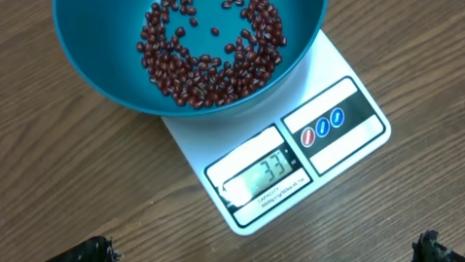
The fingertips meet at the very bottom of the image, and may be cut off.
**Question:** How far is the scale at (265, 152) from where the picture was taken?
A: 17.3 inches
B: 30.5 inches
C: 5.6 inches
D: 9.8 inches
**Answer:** D

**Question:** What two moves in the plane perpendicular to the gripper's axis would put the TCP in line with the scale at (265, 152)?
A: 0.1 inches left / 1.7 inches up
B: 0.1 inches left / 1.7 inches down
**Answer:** B

